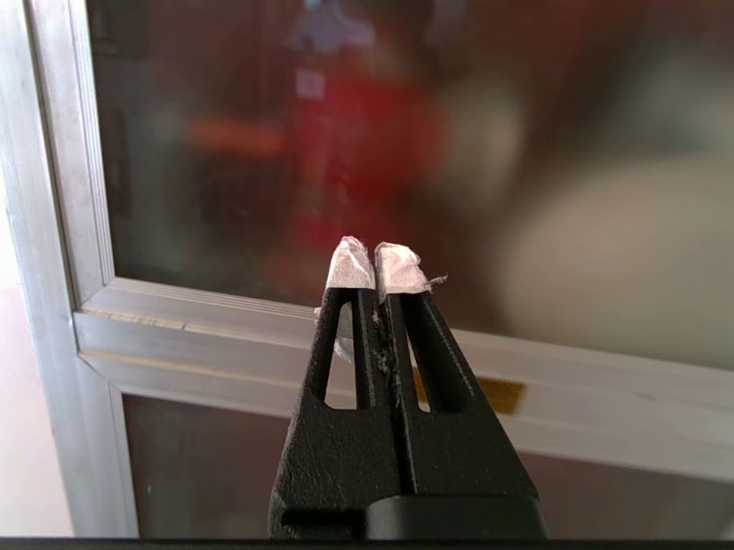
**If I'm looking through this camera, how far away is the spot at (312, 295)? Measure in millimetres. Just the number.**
370

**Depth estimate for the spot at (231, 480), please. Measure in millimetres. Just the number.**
448

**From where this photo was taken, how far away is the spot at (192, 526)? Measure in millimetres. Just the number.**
485

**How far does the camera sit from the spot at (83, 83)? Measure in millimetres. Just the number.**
288

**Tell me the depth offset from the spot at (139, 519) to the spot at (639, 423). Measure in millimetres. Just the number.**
-69

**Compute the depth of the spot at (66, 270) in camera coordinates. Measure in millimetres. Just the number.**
347

